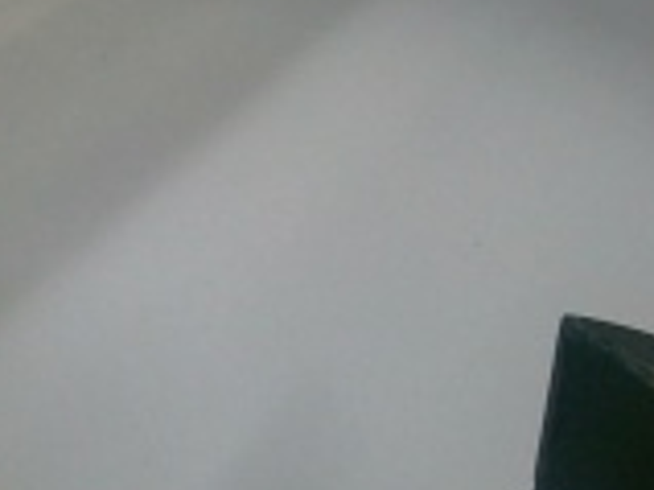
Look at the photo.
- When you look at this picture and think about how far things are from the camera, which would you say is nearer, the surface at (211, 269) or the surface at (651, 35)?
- The surface at (211, 269)
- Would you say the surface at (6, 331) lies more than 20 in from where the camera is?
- No
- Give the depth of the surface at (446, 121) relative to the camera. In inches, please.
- 11.6 in
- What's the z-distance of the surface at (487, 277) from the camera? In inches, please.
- 9.9 in
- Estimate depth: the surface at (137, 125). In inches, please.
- 10.2 in
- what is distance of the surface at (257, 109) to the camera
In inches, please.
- 10.9 in
